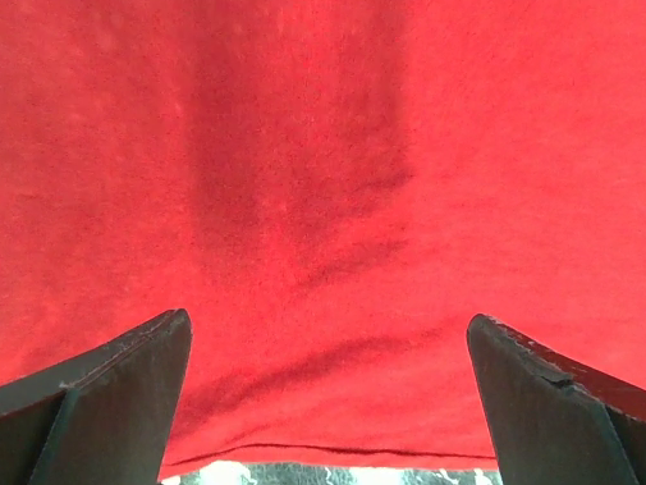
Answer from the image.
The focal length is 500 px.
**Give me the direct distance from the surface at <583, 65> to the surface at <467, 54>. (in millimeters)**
45mm

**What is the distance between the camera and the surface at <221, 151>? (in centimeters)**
18.5cm

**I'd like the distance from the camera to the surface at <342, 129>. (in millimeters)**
185mm

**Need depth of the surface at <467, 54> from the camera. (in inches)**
7.0in

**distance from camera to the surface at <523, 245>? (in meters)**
0.205m

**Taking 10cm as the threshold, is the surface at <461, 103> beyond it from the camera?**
Yes

